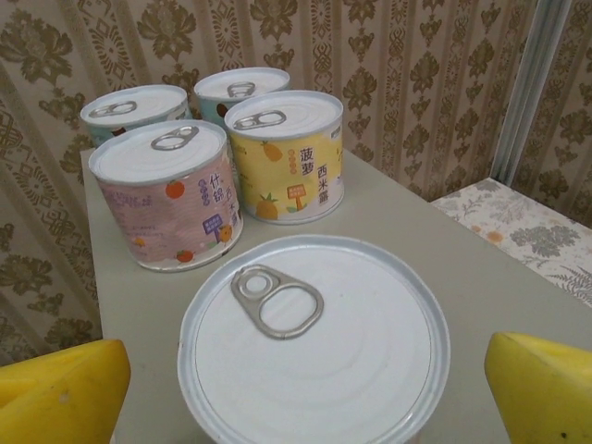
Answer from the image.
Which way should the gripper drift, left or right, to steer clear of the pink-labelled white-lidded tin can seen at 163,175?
Right
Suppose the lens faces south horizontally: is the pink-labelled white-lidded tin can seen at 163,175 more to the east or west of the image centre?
East
